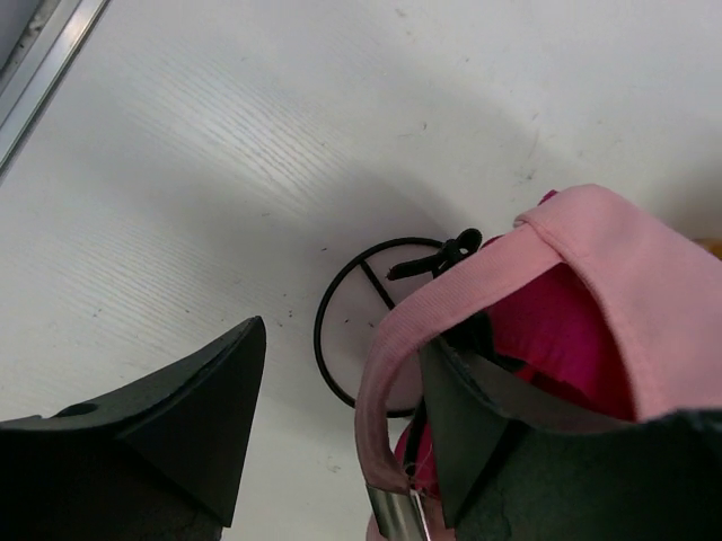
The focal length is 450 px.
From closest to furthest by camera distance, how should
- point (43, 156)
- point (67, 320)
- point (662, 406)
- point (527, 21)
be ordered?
point (662, 406) → point (43, 156) → point (67, 320) → point (527, 21)

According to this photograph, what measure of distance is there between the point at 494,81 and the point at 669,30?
0.158m

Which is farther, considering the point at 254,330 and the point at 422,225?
the point at 422,225

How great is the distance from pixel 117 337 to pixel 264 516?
7.09 inches

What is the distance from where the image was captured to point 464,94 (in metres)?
0.312

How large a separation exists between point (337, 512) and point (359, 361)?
13.4 centimetres

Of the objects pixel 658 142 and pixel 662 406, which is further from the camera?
pixel 658 142

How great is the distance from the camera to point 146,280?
28.3 cm

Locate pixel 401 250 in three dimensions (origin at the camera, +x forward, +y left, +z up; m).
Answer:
(0.324, -0.031, 0.018)

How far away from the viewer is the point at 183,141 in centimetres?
27.1

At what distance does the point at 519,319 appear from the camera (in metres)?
0.139

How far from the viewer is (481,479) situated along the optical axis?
7.5cm

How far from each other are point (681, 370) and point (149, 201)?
27.7 centimetres

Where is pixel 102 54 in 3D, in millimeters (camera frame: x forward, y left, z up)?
(250, 146, 126)

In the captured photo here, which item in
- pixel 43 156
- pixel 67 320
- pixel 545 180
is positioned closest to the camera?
pixel 43 156

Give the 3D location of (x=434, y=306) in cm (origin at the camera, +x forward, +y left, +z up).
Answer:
(12.8, -2.2, -0.9)

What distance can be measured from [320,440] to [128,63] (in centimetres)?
28.6

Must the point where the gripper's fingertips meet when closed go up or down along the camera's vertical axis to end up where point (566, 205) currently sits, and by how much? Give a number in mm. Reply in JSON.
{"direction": "up", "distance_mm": 39}

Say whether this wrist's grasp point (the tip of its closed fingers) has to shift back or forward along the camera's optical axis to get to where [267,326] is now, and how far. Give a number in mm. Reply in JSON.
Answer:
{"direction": "forward", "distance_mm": 162}

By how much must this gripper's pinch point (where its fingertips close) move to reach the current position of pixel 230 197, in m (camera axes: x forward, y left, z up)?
(0.136, 0.077, 0.067)

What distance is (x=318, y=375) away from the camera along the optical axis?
330mm

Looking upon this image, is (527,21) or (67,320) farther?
(527,21)

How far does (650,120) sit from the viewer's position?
0.359m

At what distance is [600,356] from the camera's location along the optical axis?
12.9 cm

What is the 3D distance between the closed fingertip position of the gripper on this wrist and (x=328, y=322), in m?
0.175

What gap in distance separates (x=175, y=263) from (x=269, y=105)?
117 mm

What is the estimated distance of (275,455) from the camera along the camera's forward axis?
336 mm
